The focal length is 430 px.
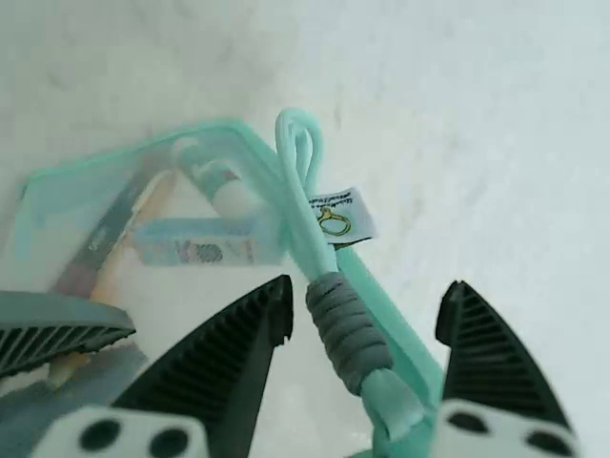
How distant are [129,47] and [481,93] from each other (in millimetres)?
208

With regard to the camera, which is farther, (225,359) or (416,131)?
(416,131)

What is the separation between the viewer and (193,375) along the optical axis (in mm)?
90

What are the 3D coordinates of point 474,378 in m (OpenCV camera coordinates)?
(0.032, 0.030, 0.088)

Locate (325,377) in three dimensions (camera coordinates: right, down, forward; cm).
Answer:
(0.7, 9.8, 28.6)

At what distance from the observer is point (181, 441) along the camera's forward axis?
0.234 feet

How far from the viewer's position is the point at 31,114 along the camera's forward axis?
23.1 centimetres

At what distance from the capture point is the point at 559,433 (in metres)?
0.073

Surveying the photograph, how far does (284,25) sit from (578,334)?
0.286 metres

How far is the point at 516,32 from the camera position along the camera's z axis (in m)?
0.265

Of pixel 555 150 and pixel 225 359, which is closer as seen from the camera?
pixel 225 359

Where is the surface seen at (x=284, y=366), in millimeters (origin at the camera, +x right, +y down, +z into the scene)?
(-20, 90, 282)

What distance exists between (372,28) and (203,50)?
97mm

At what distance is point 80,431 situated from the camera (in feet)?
0.233

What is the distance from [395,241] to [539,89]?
133mm

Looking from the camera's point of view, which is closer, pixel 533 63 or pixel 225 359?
pixel 225 359

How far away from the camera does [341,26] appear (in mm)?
249

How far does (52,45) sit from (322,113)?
0.149 meters

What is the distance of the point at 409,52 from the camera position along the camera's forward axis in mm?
257

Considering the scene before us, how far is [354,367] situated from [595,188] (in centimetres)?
26.1

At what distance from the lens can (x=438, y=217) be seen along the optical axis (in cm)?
27.9
